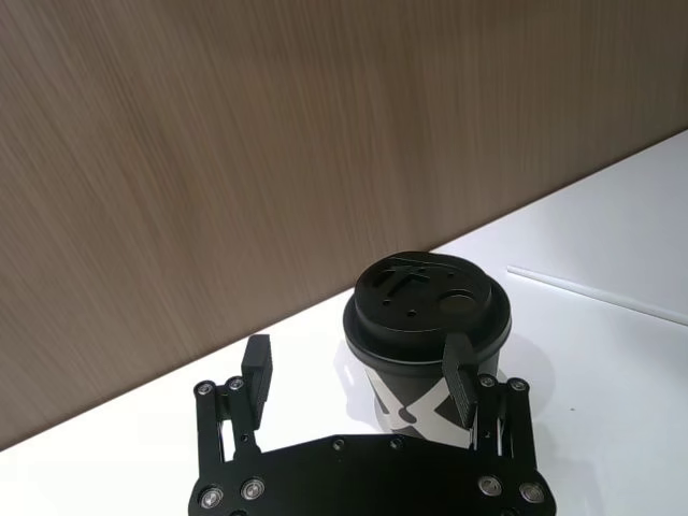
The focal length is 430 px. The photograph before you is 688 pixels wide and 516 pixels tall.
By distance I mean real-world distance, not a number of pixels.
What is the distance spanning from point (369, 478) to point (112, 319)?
316 millimetres

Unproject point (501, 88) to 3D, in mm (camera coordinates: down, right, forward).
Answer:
(-161, 145, 390)

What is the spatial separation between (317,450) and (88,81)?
268 mm

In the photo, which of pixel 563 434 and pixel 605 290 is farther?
pixel 605 290

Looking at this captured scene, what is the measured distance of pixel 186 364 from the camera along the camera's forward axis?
0.405 metres

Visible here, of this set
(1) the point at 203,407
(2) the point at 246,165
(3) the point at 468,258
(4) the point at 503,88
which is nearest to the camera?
(1) the point at 203,407

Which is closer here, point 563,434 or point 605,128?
point 563,434

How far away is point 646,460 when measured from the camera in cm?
24.0

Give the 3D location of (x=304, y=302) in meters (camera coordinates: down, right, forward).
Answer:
(0.039, -0.040, 0.422)

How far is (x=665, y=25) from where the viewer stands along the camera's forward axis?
45.0 centimetres

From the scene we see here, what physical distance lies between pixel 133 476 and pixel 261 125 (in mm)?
280

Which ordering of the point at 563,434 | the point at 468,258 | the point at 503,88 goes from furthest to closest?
the point at 468,258 > the point at 503,88 > the point at 563,434

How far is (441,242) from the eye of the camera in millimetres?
454

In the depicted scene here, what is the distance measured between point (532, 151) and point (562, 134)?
42 millimetres

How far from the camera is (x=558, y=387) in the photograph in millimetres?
294

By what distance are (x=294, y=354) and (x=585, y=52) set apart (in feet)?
1.341

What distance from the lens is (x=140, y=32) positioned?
25.8 cm

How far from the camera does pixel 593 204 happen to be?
477mm

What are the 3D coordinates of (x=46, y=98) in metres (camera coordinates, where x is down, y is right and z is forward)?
(-0.100, -0.181, 0.254)

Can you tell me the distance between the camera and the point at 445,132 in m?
0.385

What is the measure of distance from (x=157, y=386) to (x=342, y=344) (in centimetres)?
17.8

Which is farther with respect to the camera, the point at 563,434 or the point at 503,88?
the point at 503,88

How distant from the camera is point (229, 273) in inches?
14.44
